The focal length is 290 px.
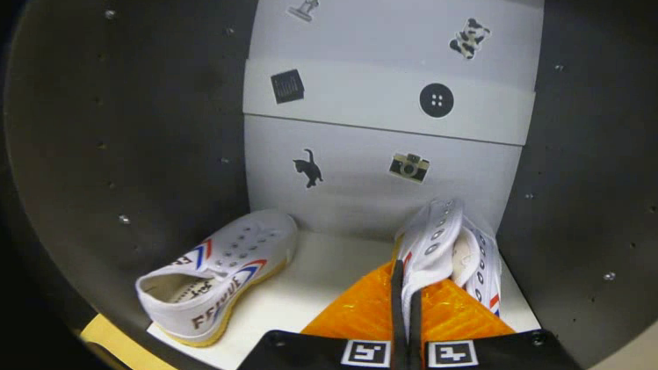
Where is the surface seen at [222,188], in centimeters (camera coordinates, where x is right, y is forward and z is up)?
(-12.6, 32.5, -0.8)

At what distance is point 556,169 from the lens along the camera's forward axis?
205 mm

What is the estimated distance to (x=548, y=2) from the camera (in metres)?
0.186

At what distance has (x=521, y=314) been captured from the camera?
214 mm

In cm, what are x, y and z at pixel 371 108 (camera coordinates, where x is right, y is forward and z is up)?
(4.4, 30.3, 9.6)

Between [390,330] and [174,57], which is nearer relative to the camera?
[390,330]

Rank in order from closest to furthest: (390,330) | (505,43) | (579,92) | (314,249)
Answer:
(390,330) < (579,92) < (505,43) < (314,249)

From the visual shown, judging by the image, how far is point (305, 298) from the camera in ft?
0.876

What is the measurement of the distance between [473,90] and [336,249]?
0.269 meters

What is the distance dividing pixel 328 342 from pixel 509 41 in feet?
1.127

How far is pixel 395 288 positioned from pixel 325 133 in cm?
24.5

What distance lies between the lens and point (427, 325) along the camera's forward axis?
3.43 inches

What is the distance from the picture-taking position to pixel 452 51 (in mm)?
256

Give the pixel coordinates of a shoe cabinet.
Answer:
(133, 110)

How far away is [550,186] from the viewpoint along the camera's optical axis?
8.46 inches

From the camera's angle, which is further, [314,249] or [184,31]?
[314,249]

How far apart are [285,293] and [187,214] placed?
0.128 metres

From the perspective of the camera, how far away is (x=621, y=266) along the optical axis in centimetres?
10.6
